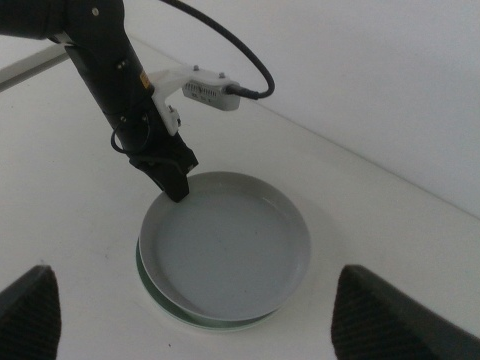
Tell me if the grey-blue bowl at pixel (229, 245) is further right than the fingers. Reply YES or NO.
YES.
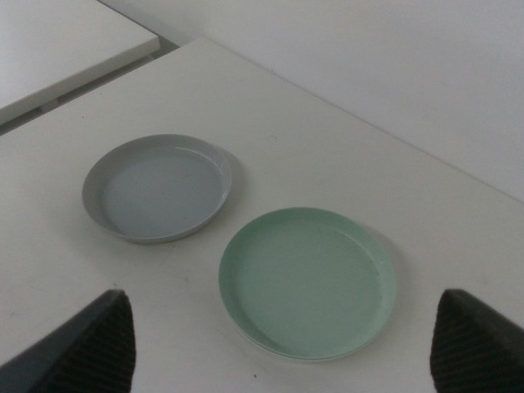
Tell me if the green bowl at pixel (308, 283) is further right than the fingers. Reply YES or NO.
YES.
